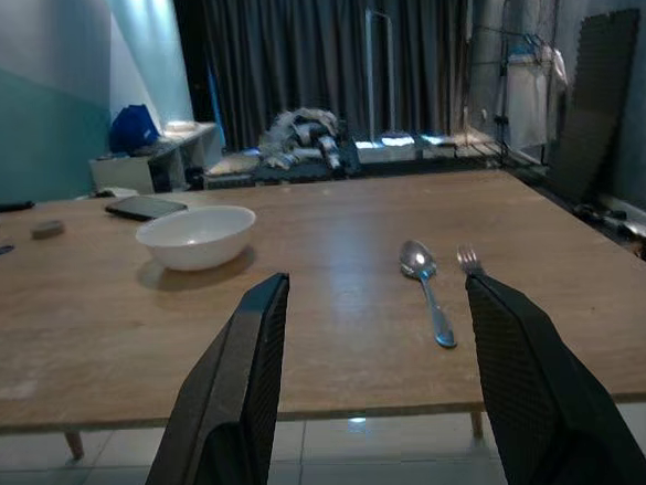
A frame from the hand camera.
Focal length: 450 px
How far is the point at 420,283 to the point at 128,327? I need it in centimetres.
29.3 centimetres
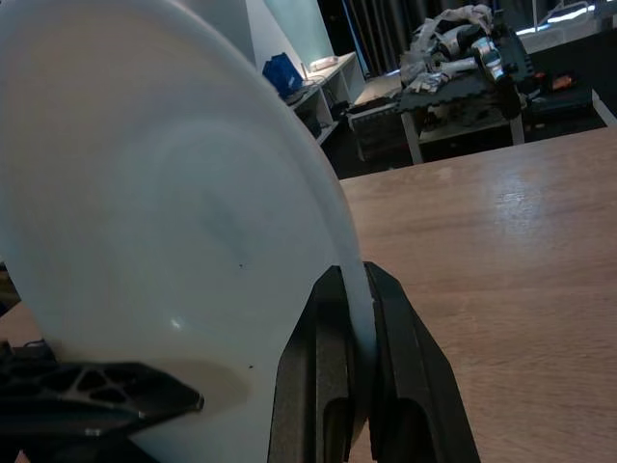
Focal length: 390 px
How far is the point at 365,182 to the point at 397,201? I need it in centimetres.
7.5 centimetres
